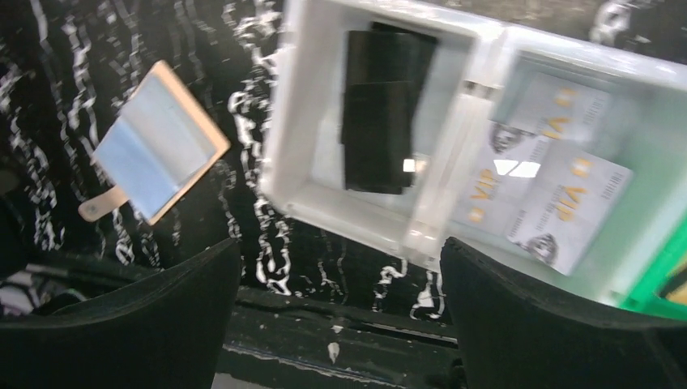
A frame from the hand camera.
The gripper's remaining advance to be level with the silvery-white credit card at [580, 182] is 0.079 metres.
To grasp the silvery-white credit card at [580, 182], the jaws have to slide right.
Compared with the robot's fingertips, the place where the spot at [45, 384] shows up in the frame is lower.
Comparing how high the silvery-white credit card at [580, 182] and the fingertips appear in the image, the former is higher.
